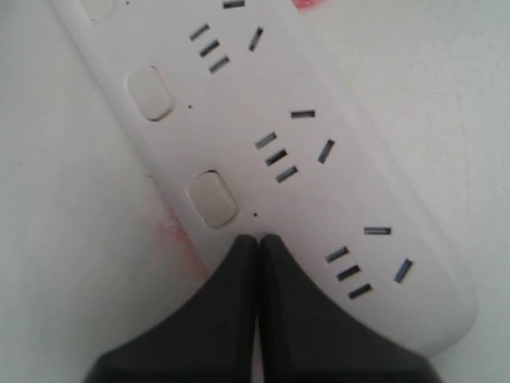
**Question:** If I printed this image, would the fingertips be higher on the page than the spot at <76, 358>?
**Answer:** Yes.

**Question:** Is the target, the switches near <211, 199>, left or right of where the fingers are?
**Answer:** Left for the switches near <211, 199>.

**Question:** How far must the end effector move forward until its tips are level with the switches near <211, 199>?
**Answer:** 2.1 cm ahead.

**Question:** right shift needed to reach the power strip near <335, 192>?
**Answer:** Yes

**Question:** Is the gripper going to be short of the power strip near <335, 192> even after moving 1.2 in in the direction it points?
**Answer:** No

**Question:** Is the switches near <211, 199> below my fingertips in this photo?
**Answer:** No.

